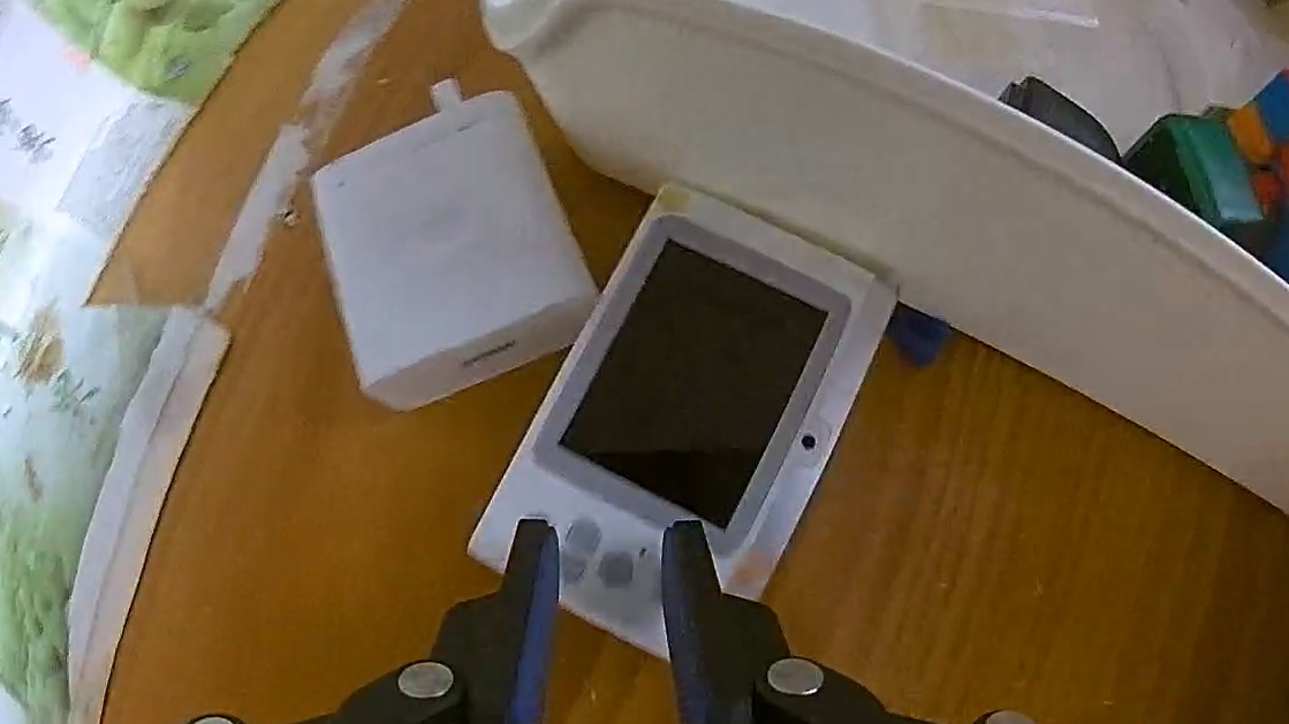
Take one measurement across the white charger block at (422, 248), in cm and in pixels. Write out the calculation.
True size ≈ 5.3 cm
Edges: (331, 285), (556, 195)
Size in the image = √((556 - 331)² + (285 - 195)²) = 242 px
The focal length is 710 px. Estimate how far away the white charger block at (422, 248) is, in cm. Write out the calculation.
Distance from the camera = focal length × true size / size in the image = 710 × 5.3 / 242 = 15.5 cm
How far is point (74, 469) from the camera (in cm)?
17.5
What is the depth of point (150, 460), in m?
0.172
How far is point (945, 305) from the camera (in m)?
0.144
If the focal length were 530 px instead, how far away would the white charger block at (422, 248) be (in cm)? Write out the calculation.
Distance from the camera = focal length × true size / size in the image = 530 × 5.3 / 242 = 11.6 cm
